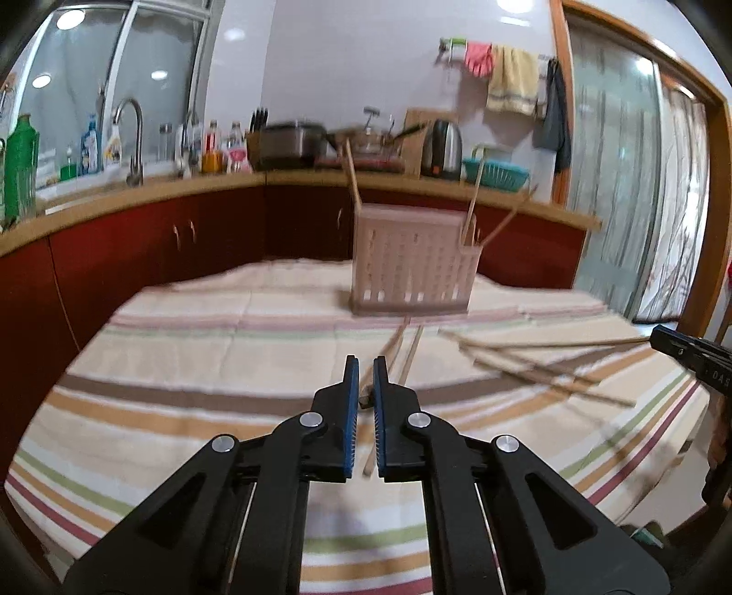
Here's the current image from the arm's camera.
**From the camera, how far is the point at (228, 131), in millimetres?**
about 1052 mm

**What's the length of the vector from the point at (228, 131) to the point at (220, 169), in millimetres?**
about 206 mm

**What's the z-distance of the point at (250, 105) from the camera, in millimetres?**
about 1319 mm

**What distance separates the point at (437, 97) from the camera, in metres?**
about 1.063 m

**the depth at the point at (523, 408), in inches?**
about 9.4 in

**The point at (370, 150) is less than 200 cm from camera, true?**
yes

